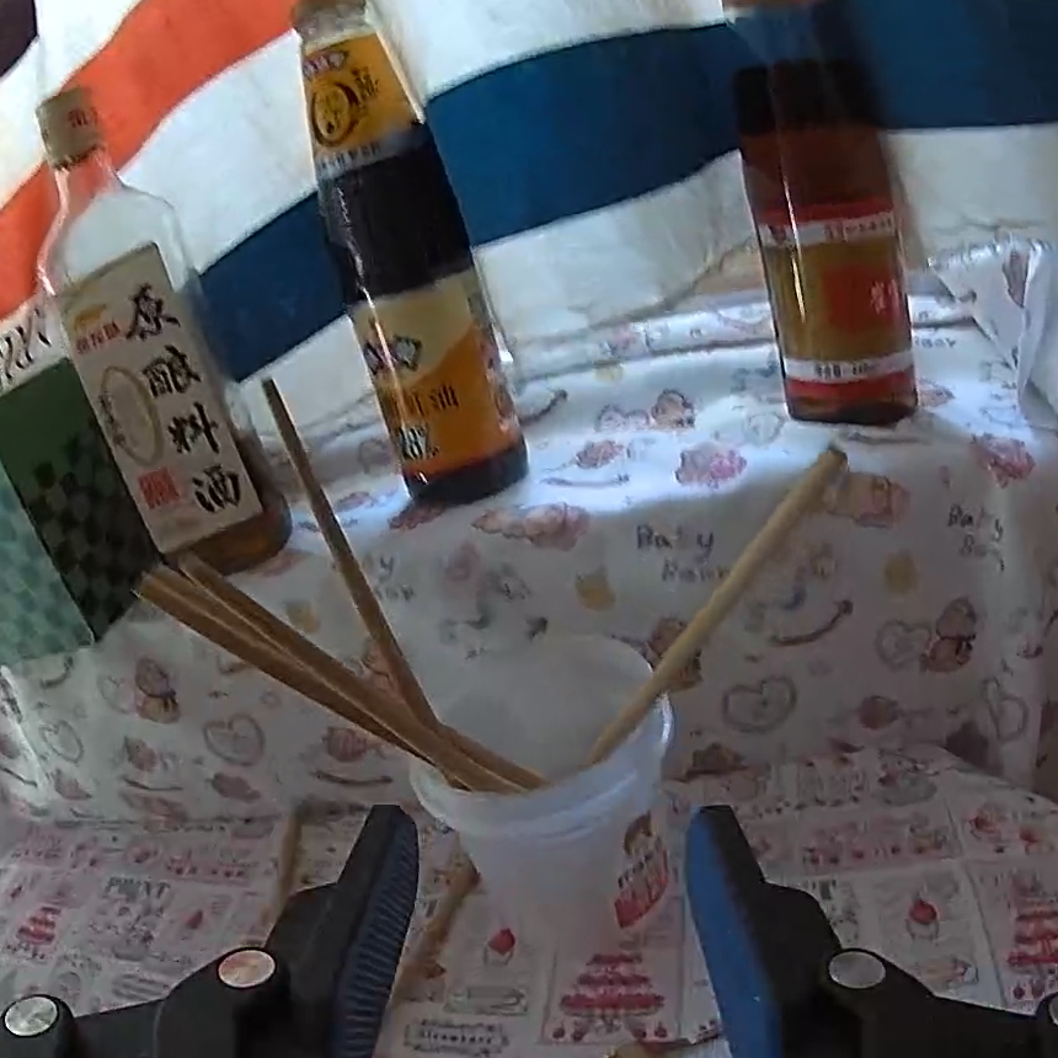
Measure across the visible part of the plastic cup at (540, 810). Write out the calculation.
Actual size ≈ 12.0 cm
Edge pixels: (540, 926), (542, 637)
Size in pixels = √((542 - 540)² + (926 - 637)²) = 289 px
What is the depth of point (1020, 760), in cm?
31.0
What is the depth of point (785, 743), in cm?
35.2
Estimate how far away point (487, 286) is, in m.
0.275
